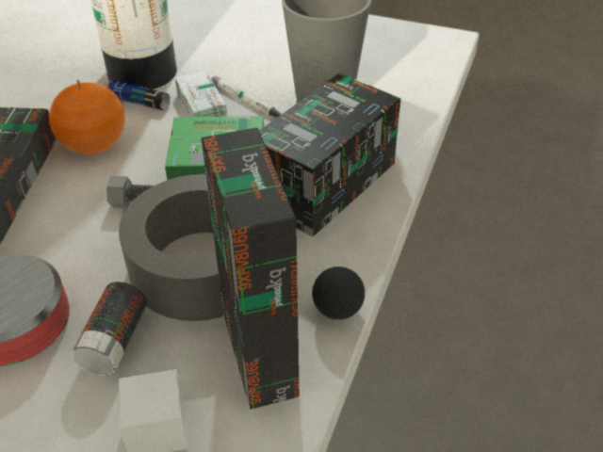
Question: Estimate the camera's range to the ball at (338, 293). I need it in millimetres.
Answer: ~529 mm

Question: I need to know if the cube at (153, 412) is closer than 200 mm to the camera.
Answer: Nope

Question: What's the length of the vector from the cube at (153, 412) to the cup at (324, 40), in millimetres?
Answer: ~379 mm

Question: Which sits in front relative to the camera, the spot at pixel (524, 121) or the battery at (140, 95)?
Answer: The battery at (140, 95)

